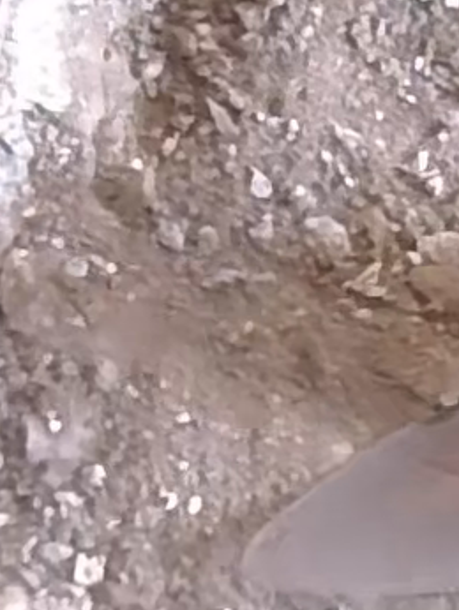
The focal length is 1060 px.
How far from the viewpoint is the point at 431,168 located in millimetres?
564

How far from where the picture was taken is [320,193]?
0.57 m

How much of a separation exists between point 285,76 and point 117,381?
18.6 cm

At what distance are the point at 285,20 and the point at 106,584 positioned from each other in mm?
312

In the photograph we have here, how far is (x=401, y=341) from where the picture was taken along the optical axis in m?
0.54

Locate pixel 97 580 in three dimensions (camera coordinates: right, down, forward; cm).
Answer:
(-6.6, 13.9, 55.8)

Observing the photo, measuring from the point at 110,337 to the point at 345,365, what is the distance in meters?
0.12

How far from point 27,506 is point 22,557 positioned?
25mm

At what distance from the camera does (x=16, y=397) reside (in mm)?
564

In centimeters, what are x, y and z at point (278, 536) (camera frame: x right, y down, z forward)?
(2.5, 11.5, 54.1)

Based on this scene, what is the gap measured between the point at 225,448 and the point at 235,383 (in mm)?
34

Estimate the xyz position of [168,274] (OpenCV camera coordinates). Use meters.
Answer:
(-0.032, -0.017, 0.568)

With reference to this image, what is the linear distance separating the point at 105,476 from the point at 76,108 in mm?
194

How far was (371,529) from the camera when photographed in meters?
0.54

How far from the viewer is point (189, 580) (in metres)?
0.56

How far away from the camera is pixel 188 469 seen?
55.9cm

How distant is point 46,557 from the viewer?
1.833ft

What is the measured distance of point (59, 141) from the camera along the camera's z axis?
56.7cm
